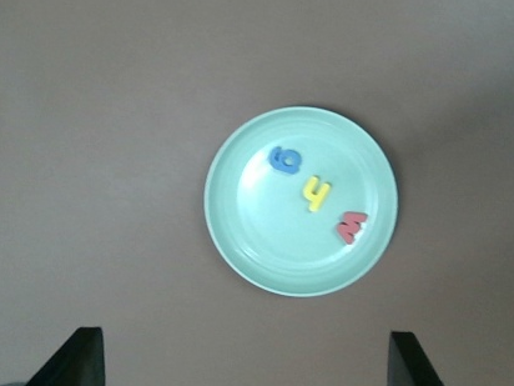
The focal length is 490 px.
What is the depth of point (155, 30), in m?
0.519
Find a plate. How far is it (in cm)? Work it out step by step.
Location: (301, 185)
Edge pixels: (205, 201), (397, 201)
Size in pixels = 397 − 205 = 192 px
Physical size ≈ 20.0 cm
Depth = focal length × physical size ÷ size in pixels = 490 × 20.0 ÷ 192 = 51.0 cm
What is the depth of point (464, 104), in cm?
50.7
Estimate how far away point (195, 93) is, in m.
0.523
